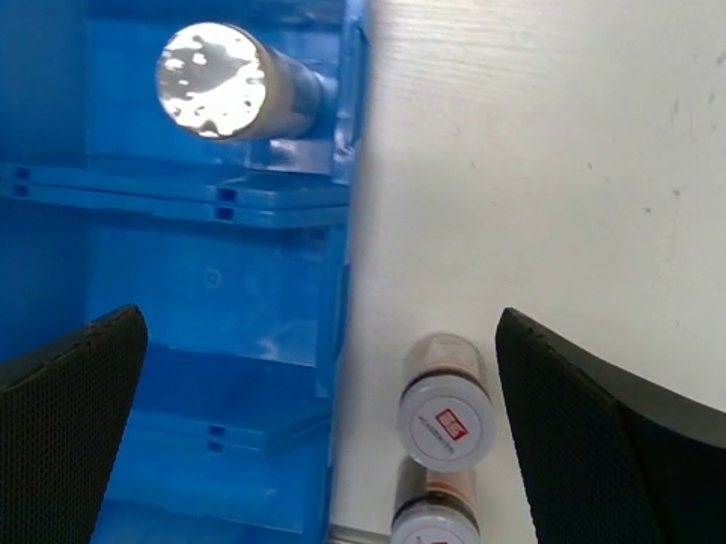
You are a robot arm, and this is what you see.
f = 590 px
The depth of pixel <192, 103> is 0.294 meters.
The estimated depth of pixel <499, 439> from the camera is 0.475 meters.
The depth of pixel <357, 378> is 0.479 meters.
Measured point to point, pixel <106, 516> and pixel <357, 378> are 0.253 meters apart.
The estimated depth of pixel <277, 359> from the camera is 0.480 meters.
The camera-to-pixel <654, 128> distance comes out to 0.413 meters.
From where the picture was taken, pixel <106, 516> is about 0.507 meters away.
